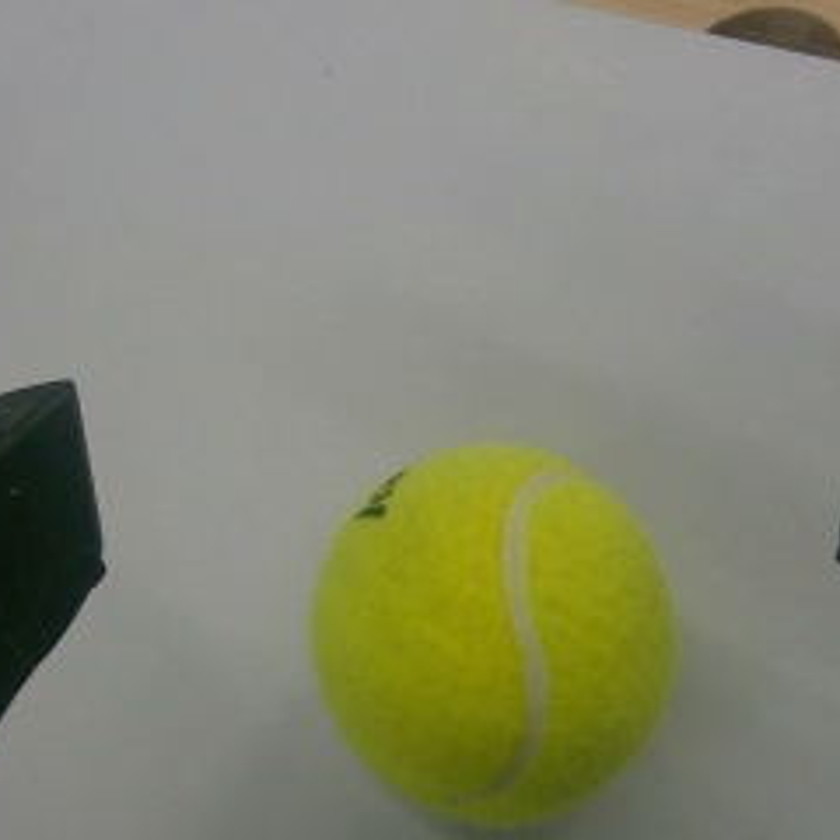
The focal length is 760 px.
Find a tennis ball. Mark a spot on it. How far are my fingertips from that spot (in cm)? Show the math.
Where the fingertips would meet: at (475, 463), depth: about 11.2 cm
Tennis ball: at (495, 631), depth: about 11.1 cm
Forward = object depth - fingertip depth = 11.1 - 11.2 = -0.1 cm
Right of the fingertips: about 0.3 cm
Down from the fingertips: about 2.4 cm
Total distance = sqrt(forward^2 + right^2 + down^2) = sqrt((-0.1)^2 + 0.3^2 + 2.4^2) = 2.4 cm
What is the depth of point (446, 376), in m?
0.203
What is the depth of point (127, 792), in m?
0.176
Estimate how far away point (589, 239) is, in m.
0.210
